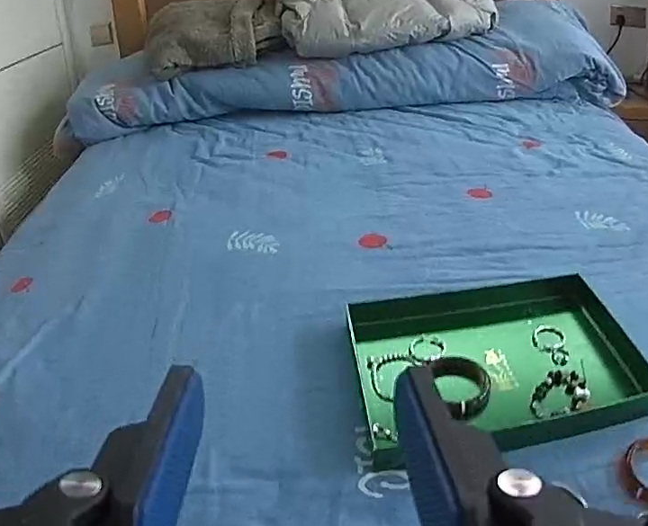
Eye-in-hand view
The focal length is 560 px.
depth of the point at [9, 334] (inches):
26.7
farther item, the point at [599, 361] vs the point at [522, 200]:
point at [522, 200]
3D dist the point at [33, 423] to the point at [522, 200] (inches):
31.7
